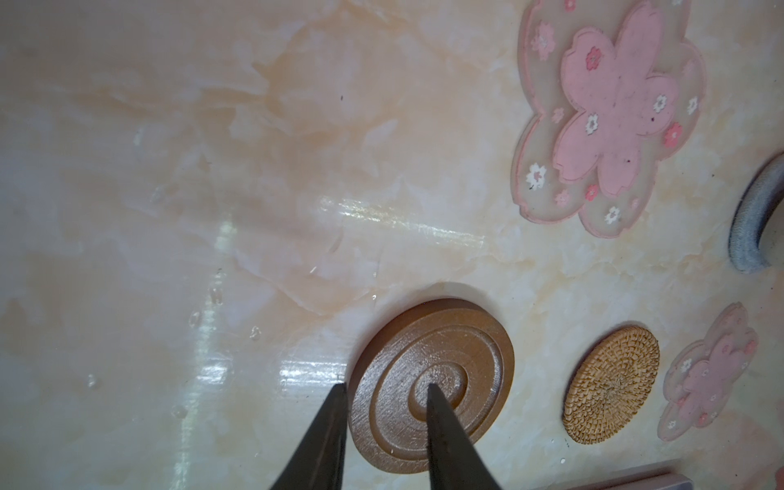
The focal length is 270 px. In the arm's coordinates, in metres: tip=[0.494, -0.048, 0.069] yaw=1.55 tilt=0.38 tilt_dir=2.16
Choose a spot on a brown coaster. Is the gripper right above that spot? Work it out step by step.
Brown coaster: at (613, 380)
Spot straight below the gripper: (350, 315)
Error right in the image ≈ 0.223 m
Error up in the image ≈ -0.094 m
Image right, in the arm's axes = (cos(yaw), sin(yaw)) = (cos(1.55), sin(1.55)) = (0.021, 1.000)
Image up, in the arm's axes = (-sin(yaw), cos(yaw)) = (-1.000, 0.021)
Move = error right × image right + error up × image up = 0.223 × (0.021, 1.000) + (-0.094) × (-1.000, 0.021) = (0.099, 0.221) m
New position = tip + move = (0.494, -0.048) + (0.099, 0.221) = (0.593, 0.173) m
Length of the move = √(0.099² + 0.221²) = 0.242 m
Lined up (within 0.02 m)? 0.242 ≥ 0.02, so no
